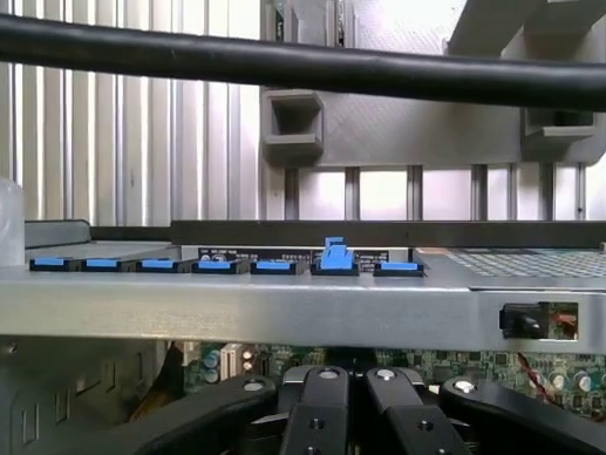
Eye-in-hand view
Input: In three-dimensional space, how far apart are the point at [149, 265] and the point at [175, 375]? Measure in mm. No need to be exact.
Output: 104
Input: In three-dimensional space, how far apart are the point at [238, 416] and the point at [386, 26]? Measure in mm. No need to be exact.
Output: 256
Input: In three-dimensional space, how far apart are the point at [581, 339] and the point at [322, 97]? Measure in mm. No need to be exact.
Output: 213
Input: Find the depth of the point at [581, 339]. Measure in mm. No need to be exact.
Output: 118
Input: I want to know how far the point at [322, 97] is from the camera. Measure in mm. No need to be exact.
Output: 290
